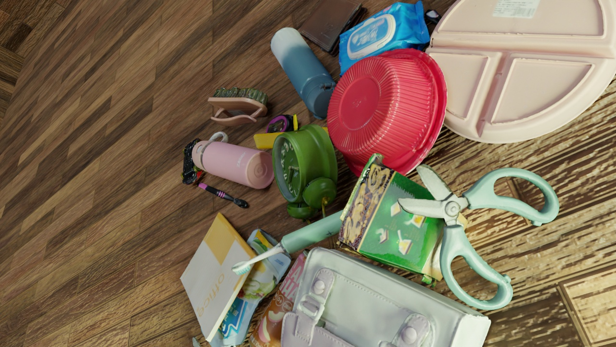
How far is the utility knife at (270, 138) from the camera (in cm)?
72.5
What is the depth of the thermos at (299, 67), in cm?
77.5
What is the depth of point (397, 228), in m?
0.453
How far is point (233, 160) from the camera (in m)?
0.782
